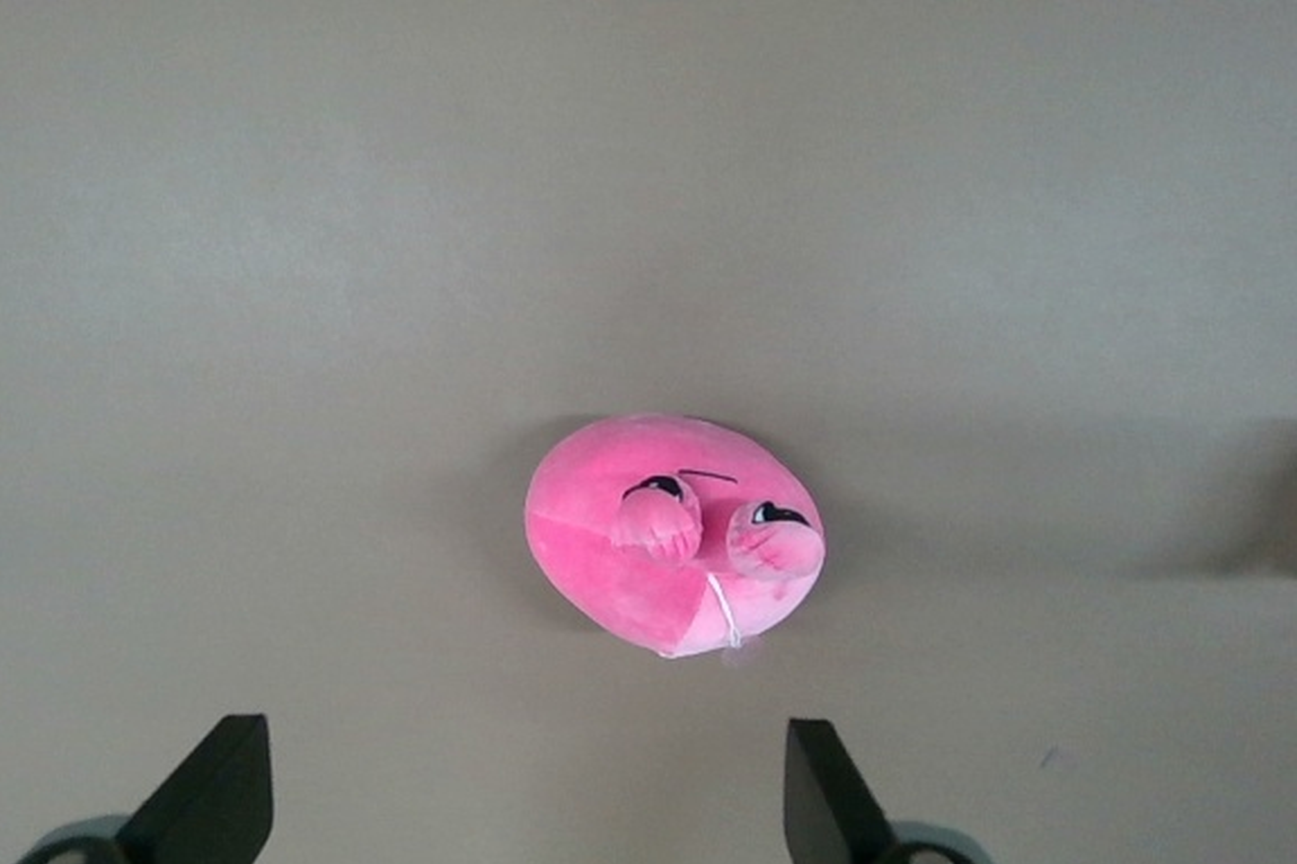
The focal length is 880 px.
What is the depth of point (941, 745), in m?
0.668
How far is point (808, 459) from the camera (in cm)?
63.7
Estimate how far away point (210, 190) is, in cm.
60.5
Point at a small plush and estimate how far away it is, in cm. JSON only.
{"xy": [668, 526], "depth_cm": 45.4}
